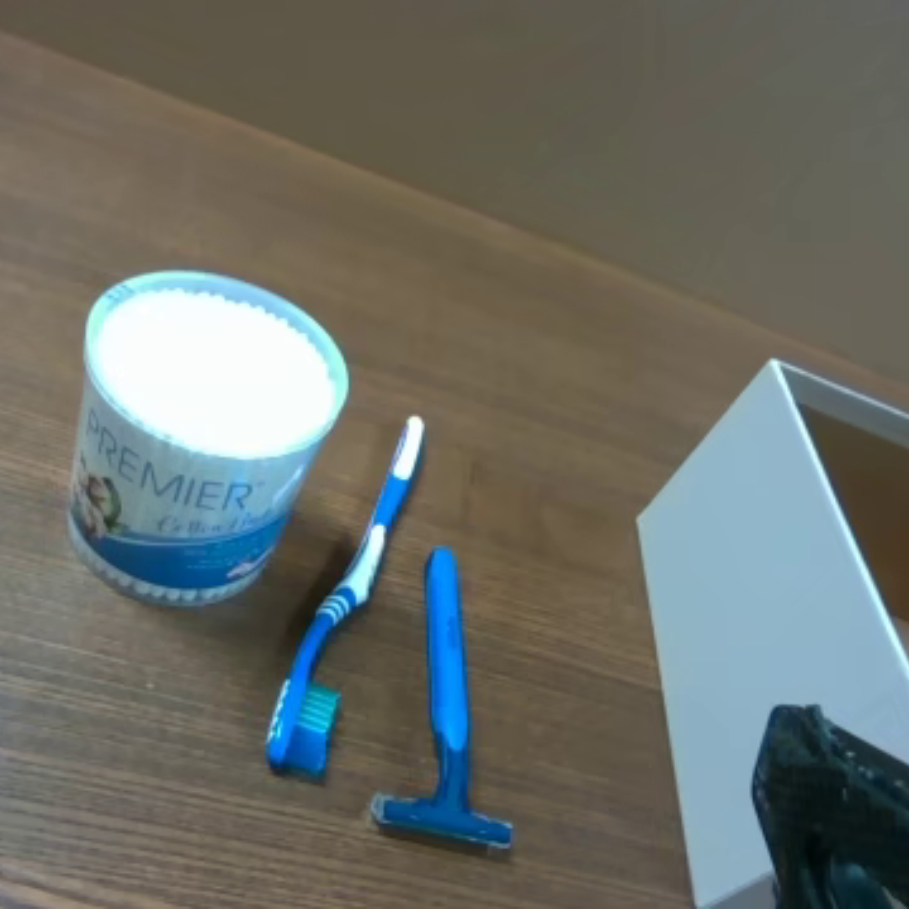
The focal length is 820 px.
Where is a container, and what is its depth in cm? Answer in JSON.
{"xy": [178, 506], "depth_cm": 23.8}
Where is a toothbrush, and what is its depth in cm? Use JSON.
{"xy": [306, 703], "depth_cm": 25.4}
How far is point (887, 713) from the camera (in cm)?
22.5
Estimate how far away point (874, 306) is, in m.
0.618
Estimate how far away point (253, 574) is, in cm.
28.7
